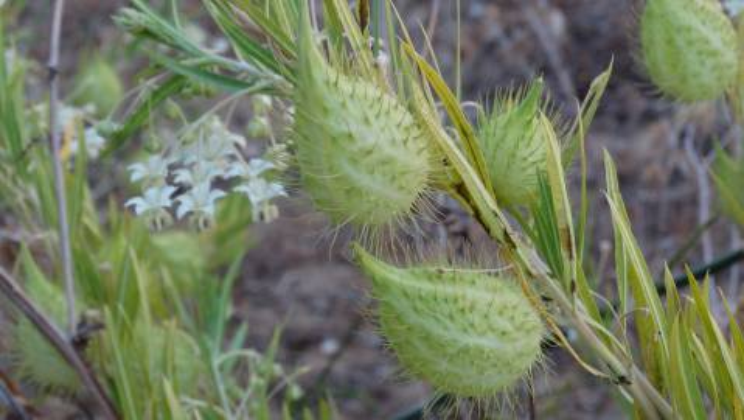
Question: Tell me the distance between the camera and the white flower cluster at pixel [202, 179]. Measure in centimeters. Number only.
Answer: 53.5

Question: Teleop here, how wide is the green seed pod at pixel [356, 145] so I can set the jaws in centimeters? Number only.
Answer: 3.3

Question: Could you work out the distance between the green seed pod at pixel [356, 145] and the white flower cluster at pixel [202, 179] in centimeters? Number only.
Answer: 12.1

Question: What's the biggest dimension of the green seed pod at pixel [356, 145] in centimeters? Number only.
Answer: 5.8

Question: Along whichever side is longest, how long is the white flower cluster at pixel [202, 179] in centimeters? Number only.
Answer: 5.2

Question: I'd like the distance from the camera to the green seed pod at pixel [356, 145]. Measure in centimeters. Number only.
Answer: 42.6

